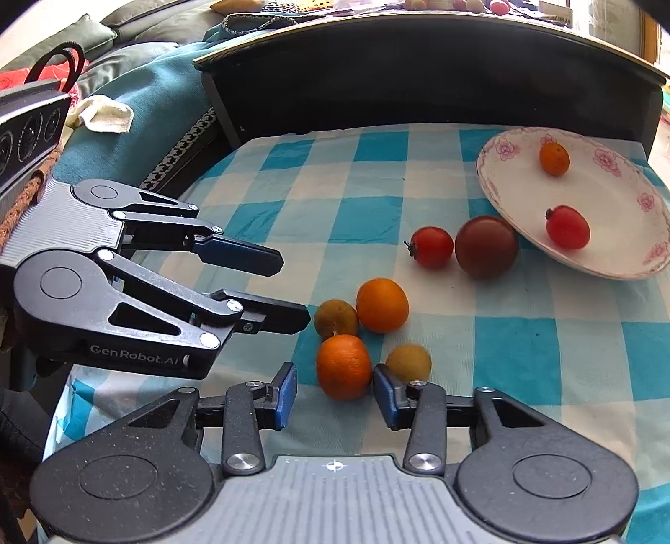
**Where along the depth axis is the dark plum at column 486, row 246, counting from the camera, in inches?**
Roughly 7 inches

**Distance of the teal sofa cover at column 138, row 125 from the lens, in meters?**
Roughly 0.32 meters

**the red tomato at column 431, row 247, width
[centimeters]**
Roughly 3 centimeters

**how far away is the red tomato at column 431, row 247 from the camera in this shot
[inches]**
Roughly 8 inches

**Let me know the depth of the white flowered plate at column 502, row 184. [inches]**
Roughly 8 inches

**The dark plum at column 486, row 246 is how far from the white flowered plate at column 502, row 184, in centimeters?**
Roughly 9 centimeters

